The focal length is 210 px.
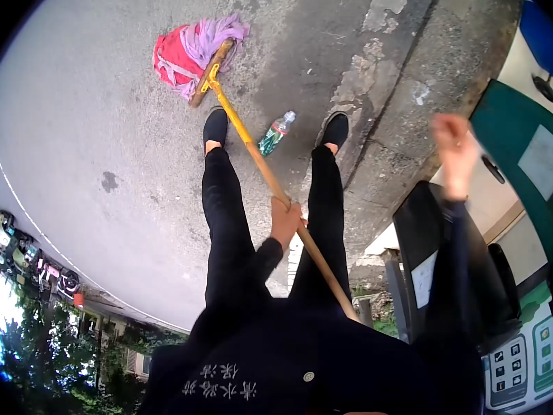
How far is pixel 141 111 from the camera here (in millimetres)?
778

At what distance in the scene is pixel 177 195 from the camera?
3.876 feet

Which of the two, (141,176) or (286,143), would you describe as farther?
(141,176)

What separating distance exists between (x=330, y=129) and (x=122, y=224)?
1.76 meters

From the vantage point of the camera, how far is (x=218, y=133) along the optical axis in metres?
0.84

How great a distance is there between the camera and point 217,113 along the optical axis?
0.80 metres

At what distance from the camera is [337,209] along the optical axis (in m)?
0.57

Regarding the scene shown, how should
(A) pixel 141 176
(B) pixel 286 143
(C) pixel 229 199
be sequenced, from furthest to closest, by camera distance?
(A) pixel 141 176
(B) pixel 286 143
(C) pixel 229 199

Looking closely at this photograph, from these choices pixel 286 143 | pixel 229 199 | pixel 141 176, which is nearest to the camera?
pixel 229 199

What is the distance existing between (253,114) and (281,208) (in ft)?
1.74

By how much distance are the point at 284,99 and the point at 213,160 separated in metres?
0.37

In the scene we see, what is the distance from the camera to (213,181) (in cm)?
70.8

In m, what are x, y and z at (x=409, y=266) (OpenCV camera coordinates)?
(0.657, 0.286, 0.870)

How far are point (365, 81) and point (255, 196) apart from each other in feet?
2.64

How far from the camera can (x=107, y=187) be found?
1.14 metres

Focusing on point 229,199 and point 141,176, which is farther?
point 141,176

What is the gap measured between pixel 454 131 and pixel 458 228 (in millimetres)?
164

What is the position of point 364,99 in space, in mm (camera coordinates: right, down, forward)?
(356, -447, 738)

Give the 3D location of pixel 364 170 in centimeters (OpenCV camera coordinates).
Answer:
(42.4, -18.3, 95.1)

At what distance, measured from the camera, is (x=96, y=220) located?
1457 millimetres

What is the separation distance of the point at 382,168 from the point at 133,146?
127.3 cm

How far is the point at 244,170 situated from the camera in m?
1.03
